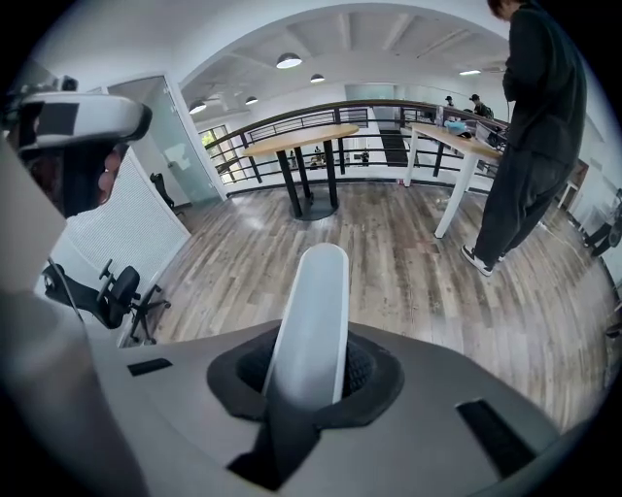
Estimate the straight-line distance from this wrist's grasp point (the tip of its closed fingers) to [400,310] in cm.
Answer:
87.5

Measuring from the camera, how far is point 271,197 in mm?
1930

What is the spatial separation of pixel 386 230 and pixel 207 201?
9.581 ft

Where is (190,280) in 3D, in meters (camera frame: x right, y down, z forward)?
(-1.163, 0.331, 1.207)

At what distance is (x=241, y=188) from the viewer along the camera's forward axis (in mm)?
2241

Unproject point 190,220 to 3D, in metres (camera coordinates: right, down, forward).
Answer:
(-2.043, -0.449, 2.134)

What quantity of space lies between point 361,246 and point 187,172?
9.640ft

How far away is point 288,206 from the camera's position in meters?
1.680

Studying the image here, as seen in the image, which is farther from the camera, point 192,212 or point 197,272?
point 192,212

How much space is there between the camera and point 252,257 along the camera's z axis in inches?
48.85

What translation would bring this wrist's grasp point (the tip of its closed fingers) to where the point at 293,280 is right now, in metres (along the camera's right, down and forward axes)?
(-0.103, 0.182, 0.905)

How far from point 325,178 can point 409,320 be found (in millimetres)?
1838

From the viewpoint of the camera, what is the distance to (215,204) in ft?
7.542

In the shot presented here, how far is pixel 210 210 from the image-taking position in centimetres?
218.9

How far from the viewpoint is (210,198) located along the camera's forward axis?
2312 mm

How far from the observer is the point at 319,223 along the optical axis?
4.470 feet

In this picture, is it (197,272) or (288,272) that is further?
(197,272)

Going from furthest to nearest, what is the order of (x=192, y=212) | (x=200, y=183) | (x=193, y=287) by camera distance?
(x=192, y=212) > (x=200, y=183) > (x=193, y=287)

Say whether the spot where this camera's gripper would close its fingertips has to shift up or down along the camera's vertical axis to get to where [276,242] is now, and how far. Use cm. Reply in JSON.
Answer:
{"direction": "up", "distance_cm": 9.4}

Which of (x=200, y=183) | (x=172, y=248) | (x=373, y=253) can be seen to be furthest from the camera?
(x=200, y=183)

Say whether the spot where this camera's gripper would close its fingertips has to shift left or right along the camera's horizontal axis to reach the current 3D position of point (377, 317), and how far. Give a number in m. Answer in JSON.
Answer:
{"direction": "right", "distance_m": 0.392}

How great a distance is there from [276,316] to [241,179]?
2475 millimetres

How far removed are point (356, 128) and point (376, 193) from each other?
824 millimetres

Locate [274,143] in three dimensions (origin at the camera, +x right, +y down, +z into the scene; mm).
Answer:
(-248, -753, 924)

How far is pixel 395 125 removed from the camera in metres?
4.673

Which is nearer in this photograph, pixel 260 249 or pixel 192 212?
pixel 260 249

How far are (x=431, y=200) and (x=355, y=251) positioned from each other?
1134 millimetres
